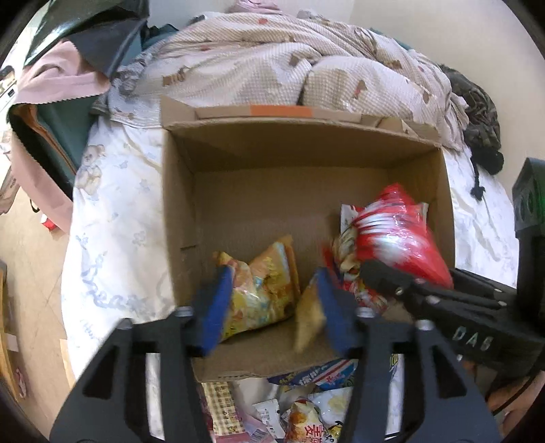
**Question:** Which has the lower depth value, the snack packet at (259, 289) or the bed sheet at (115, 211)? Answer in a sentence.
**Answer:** The nearer one is the snack packet.

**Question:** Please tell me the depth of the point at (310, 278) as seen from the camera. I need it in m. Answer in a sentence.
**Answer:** It's about 0.230 m away.

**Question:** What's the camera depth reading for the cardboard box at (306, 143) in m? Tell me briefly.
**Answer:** 0.175 m from the camera.

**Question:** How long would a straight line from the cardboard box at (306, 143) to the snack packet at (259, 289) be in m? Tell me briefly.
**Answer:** About 0.133 m.

